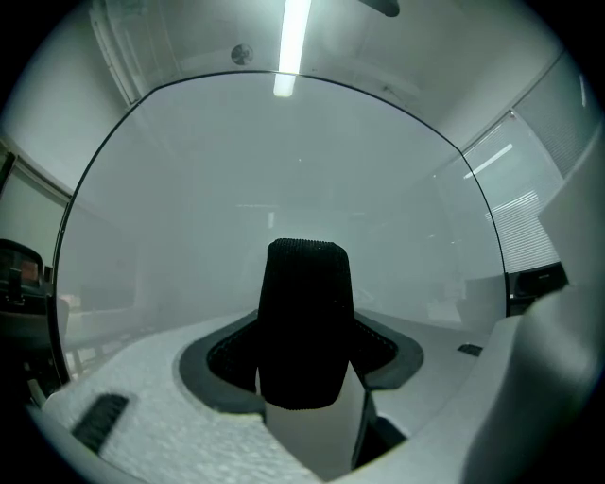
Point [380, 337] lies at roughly 69 mm from the camera.
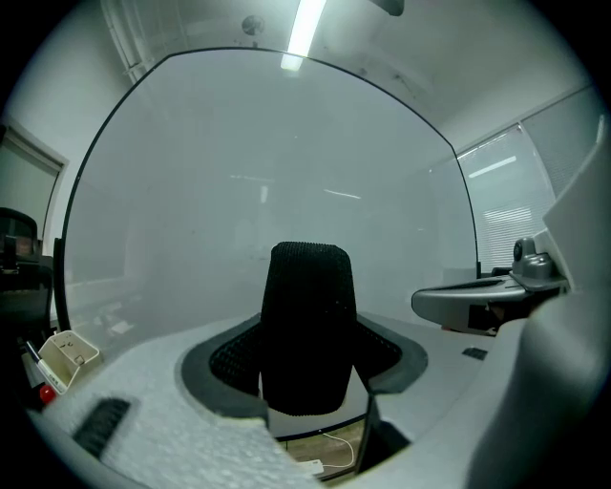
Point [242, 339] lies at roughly 69 mm from the camera.
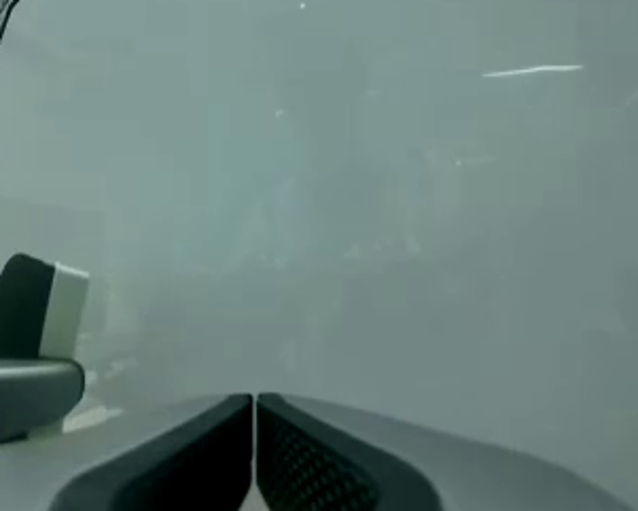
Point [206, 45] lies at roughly 195 mm from the camera.
